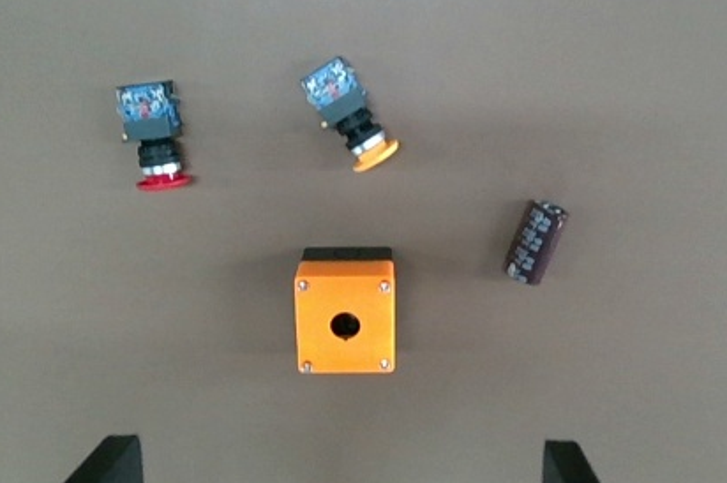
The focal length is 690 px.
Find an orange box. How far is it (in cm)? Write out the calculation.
Position in the image: (344, 289)
Edge pixels: (344, 249), (344, 372)
Size in the image = 372 - 249 = 123 px
Real size: about 9.3 cm
Depth = focal length * real size / size in the image = 690 * 9.3 / 123 = 52.2 cm
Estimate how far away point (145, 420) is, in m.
0.59
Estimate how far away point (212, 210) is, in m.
0.54
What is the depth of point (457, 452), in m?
0.61
